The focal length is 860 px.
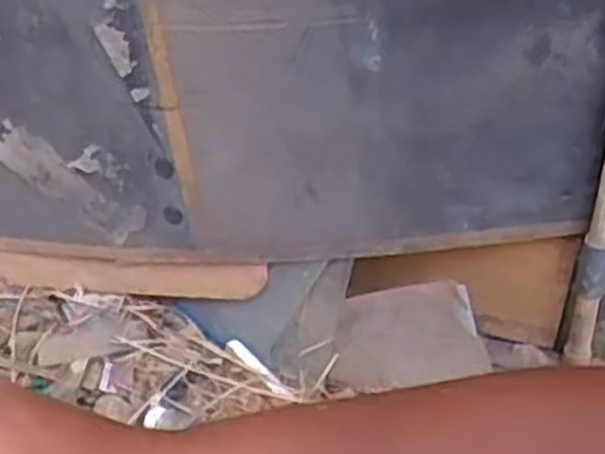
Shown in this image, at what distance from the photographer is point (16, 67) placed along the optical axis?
1083 millimetres

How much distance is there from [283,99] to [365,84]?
0.092 m

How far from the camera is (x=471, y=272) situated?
113.1 centimetres

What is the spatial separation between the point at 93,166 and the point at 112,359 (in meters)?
0.247

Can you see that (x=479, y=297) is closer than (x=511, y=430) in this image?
No

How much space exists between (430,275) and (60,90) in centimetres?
51.7

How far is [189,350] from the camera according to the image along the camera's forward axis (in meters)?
1.118

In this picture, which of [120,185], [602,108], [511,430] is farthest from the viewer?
[120,185]

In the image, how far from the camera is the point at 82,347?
1115mm

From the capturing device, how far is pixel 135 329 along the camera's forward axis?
1139mm

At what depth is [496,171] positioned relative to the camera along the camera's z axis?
3.312 ft

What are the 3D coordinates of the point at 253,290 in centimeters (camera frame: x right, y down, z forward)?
(-6.3, 8.1, 109.7)

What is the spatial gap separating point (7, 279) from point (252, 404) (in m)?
0.420

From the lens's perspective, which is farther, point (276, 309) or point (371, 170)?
point (276, 309)

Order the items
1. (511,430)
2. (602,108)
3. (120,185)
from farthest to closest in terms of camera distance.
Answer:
1. (120,185)
2. (602,108)
3. (511,430)

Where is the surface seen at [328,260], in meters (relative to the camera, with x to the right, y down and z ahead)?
(0.032, 0.041, 1.053)

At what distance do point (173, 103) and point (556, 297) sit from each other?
57.3cm

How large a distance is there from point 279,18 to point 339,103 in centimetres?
11.5

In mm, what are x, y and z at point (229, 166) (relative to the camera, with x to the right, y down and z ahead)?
(-86, -71, 1001)

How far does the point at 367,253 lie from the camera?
1.048 m

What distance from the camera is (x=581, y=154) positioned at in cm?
100.6

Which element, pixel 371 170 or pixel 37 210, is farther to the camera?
pixel 37 210

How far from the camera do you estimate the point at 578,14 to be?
3.058 feet
